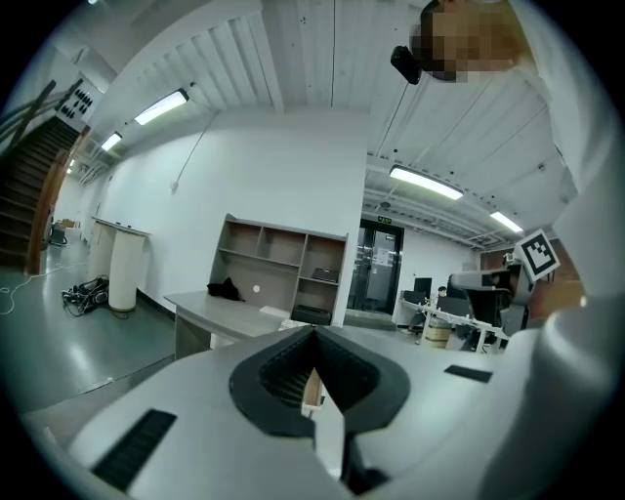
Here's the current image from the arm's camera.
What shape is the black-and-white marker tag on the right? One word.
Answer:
Square
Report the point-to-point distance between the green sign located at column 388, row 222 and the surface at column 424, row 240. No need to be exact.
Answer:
1.5 meters
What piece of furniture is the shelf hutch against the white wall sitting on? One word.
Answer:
Desk
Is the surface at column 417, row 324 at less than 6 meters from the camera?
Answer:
yes
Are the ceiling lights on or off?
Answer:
The ceiling lights are on.
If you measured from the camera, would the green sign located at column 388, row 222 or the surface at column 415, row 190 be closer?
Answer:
the surface at column 415, row 190
